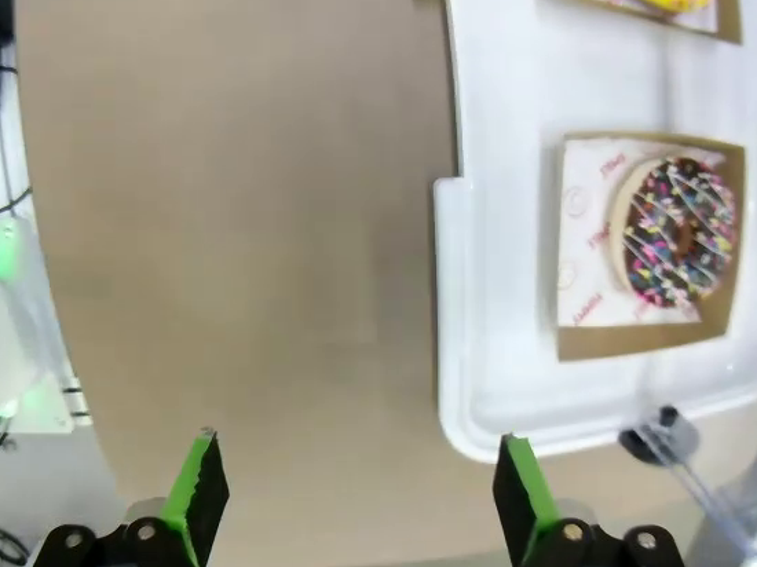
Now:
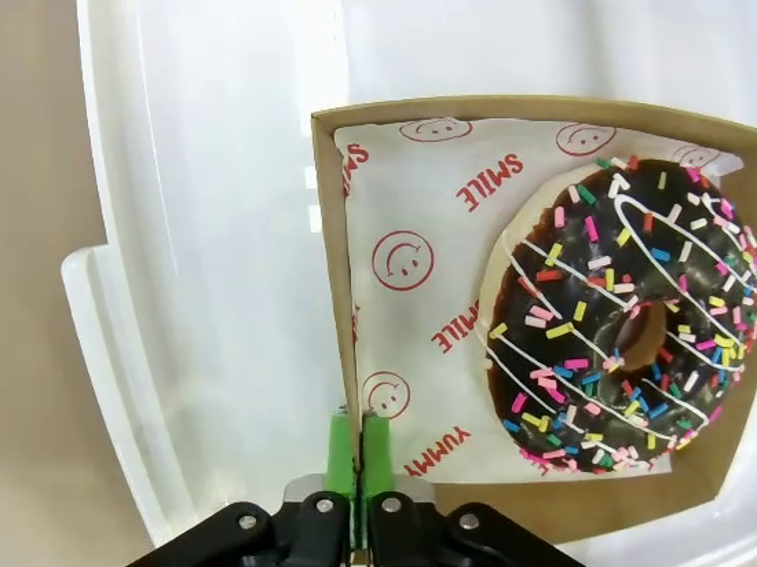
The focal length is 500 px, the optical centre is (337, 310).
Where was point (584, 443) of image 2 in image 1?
[663, 285]
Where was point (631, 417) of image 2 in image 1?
[681, 273]
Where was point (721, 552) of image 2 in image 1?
[724, 396]
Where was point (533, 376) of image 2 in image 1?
[643, 250]
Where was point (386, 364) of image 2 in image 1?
[566, 256]
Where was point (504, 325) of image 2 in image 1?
[630, 227]
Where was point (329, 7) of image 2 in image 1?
[550, 74]
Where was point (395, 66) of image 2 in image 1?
[577, 108]
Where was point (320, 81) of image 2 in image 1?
[545, 111]
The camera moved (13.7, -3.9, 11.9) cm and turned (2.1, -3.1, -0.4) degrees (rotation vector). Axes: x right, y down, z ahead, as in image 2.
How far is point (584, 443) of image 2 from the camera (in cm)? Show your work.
Same point in image 1: (663, 285)
Lens distortion: too large to triangulate
Depth ≈ 12.3 cm
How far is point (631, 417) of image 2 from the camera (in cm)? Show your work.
Same point in image 1: (681, 273)
Lens distortion: too large to triangulate
Depth ≈ 11.9 cm
